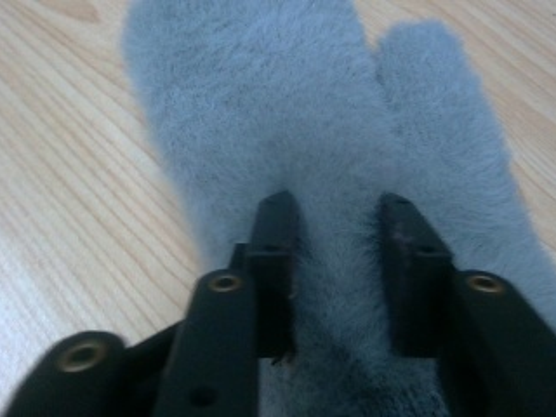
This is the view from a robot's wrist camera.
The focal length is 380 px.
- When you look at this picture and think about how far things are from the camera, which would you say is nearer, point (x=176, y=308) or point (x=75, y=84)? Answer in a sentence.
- The closer one is point (x=176, y=308).
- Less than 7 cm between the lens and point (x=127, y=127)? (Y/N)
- N.
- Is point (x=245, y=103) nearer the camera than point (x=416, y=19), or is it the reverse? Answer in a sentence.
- Pretty sure it's point (x=245, y=103).
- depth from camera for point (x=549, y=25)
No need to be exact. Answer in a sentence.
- Its depth is about 17 cm.
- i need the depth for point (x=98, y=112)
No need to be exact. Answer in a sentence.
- Point (x=98, y=112) sits about 13 cm away.
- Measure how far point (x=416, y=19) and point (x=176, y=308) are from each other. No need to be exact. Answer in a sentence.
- My estimate is 16 cm.
